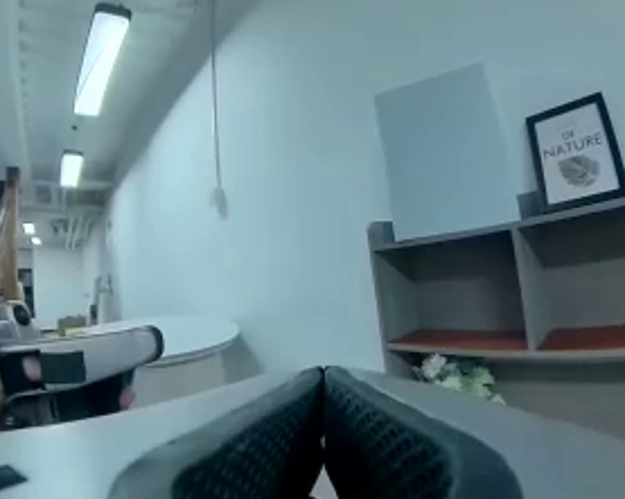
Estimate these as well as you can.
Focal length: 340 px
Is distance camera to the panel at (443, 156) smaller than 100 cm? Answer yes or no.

yes

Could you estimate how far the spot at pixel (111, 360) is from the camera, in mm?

It's about 187 mm away.

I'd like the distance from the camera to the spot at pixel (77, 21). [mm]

I'd estimate 1662 mm.

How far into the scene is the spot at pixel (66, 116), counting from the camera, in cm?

That's 277.2 cm.

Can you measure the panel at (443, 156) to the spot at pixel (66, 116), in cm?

Around 358.5 cm.

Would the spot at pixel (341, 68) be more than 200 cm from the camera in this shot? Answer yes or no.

no

